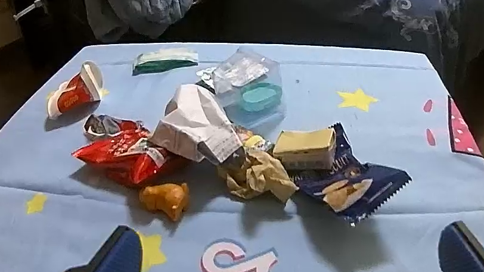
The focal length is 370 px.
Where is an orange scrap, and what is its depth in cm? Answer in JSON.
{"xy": [167, 199], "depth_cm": 26.9}
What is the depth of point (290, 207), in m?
0.294
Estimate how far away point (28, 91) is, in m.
1.422
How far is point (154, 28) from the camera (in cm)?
80.6
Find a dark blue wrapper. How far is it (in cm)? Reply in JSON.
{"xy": [351, 191], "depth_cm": 25.3}
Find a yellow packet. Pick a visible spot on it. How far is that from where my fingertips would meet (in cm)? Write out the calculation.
Where the fingertips would meet: pixel (296, 223), depth ≈ 12.9 cm
Yellow packet: pixel (305, 146), depth ≈ 31.3 cm
Forward = object depth - fingertip depth = 31.3 - 12.9 = 18.4 cm
Right of the fingertips ≈ 0.9 cm
Down from the fingertips ≈ -1.7 cm
Straight-line distance = sqrt(forward^2 + right^2 + down^2) = sqrt(18.4^2 + 0.9^2 + (-1.7)^2) = 18.5 cm
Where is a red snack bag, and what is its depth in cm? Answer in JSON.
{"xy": [125, 159], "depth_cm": 29.6}
